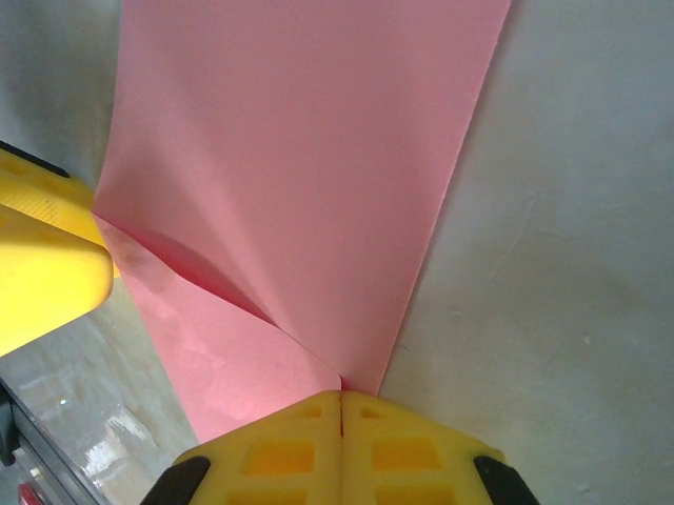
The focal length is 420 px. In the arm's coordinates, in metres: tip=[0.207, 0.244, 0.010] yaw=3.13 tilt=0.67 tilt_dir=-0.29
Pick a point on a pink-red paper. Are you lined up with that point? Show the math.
Pink-red paper: at (286, 136)
Going straight down, the gripper lands at: (346, 408)
Error right in the picture ≈ -0.014 m
Error up in the picture ≈ 0.060 m
Picture right, in the arm's axes = (cos(yaw), sin(yaw)) = (cos(3.13), sin(3.13)) = (-1.000, 0.012)
Picture up, in the arm's axes = (-sin(yaw), cos(yaw)) = (-0.012, -1.000)
Move = error right × picture right + error up × picture up = -0.014 × (-1.000, 0.012) + 0.060 × (-0.012, -1.000) = (0.013, -0.060) m
New position = tip + move = (0.207, 0.244) + (0.013, -0.060) = (0.220, 0.184) m
Length of the move = √(0.013² + (-0.060)²) = 0.061 m
Lined up (within 0.02 m)? 0.061 ≥ 0.02, so no
